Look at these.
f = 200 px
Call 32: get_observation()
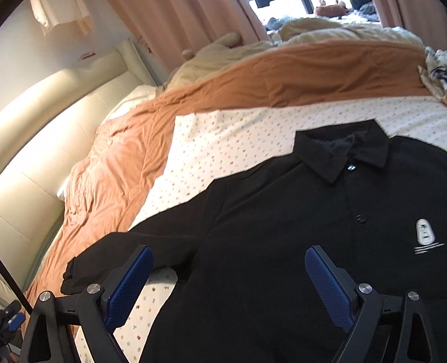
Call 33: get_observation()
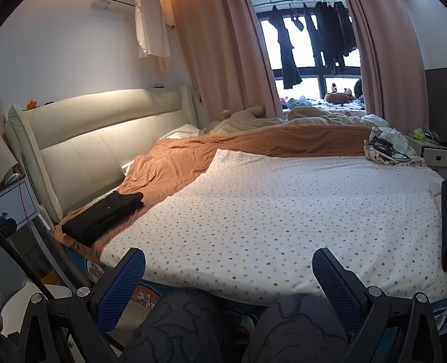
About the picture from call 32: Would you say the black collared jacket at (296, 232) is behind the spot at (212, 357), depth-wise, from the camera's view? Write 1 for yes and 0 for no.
1

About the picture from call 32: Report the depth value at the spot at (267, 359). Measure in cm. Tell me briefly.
14 cm or so.

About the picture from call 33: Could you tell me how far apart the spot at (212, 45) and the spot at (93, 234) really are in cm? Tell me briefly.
Around 146 cm, point to point.

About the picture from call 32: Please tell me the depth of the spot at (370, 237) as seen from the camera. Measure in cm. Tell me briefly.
It's 19 cm away.

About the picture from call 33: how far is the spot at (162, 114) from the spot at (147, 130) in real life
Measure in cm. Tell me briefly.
Close to 27 cm.

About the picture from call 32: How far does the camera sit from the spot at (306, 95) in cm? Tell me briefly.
Close to 53 cm.

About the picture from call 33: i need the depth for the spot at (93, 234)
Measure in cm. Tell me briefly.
It's about 49 cm away.

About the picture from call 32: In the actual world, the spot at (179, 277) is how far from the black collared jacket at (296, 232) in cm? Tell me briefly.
Around 18 cm.

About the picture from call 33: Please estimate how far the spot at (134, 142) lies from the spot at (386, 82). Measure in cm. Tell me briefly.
Roughly 196 cm.

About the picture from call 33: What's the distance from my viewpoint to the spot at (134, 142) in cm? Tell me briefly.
About 121 cm from the camera.

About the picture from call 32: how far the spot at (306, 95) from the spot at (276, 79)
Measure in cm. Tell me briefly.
Looks like 10 cm.

